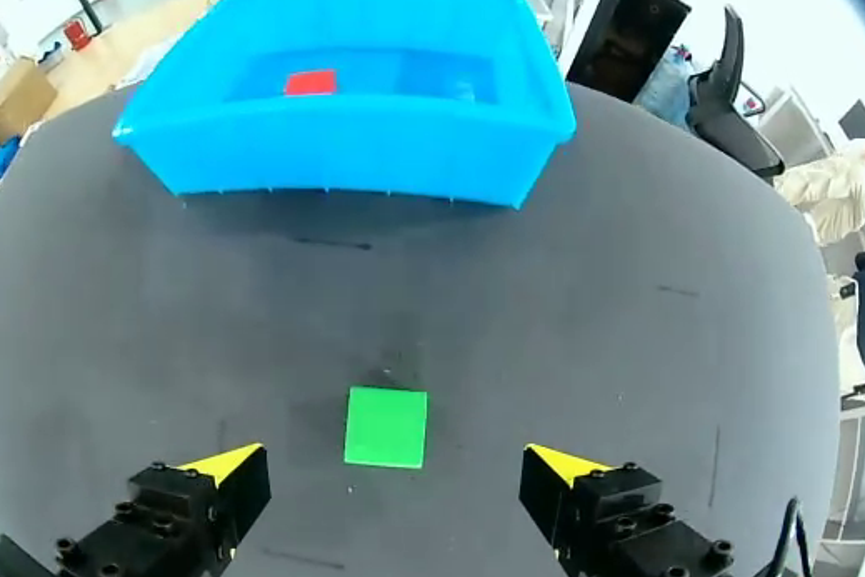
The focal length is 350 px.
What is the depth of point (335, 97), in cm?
11.3
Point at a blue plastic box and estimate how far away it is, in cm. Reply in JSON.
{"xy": [450, 104], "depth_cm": 11.5}
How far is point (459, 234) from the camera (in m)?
0.18
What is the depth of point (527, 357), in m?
0.16
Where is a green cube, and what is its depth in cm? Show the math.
Location: (387, 417)
Opposite edges: (348, 424), (424, 431)
Apparent size = √((424 − 348)² + (431 − 424)²) = 76 px
True size ≈ 2.8 cm
Depth = focal length × true size ÷ apparent size = 350 × 2.8 ÷ 76 = 12.9 cm
